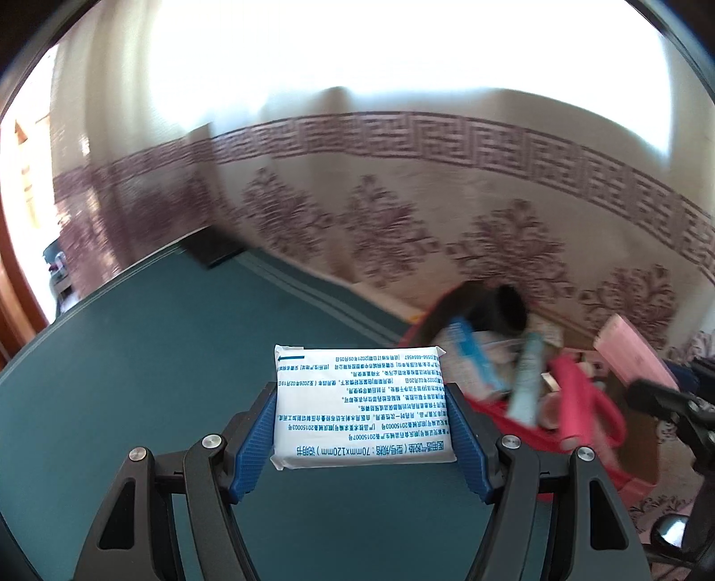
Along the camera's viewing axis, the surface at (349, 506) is 161 millimeters out.
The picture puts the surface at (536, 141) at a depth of 166 millimeters.
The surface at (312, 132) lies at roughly 266 millimeters from the camera.
